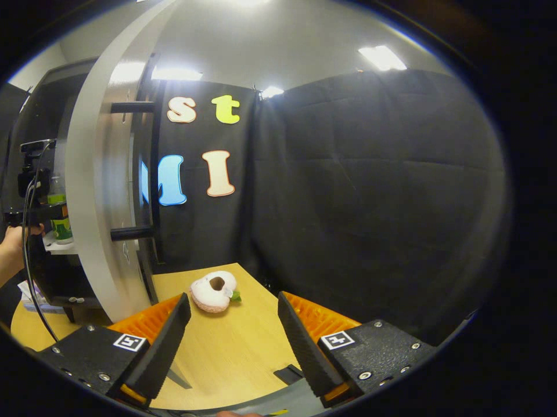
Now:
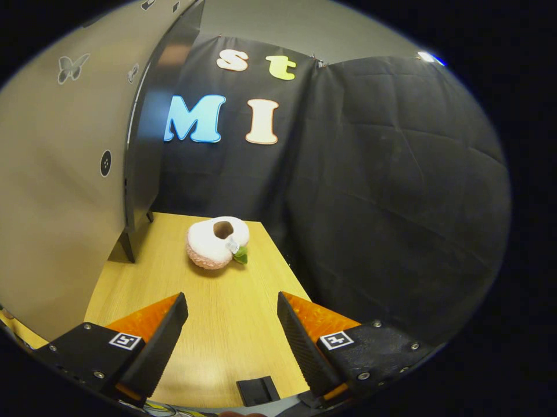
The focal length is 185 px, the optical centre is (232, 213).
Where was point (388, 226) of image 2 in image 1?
[342, 243]
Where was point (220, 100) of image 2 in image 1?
[178, 160]
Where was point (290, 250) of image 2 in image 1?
[267, 276]
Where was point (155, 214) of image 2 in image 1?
[155, 277]
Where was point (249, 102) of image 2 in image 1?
[203, 156]
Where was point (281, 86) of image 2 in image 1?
[229, 131]
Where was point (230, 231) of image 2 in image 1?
[223, 283]
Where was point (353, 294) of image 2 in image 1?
[330, 298]
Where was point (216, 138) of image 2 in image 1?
[183, 199]
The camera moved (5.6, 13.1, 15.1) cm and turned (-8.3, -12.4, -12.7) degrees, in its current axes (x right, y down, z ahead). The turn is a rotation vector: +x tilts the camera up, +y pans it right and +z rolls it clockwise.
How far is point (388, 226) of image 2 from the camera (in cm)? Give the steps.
Match in image 1: (342, 243)
Lens distortion: too large to triangulate
Depth: about 50.8 cm
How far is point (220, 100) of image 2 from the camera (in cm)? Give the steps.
Match in image 1: (178, 160)
Lens distortion: too large to triangulate
Depth: about 74.7 cm
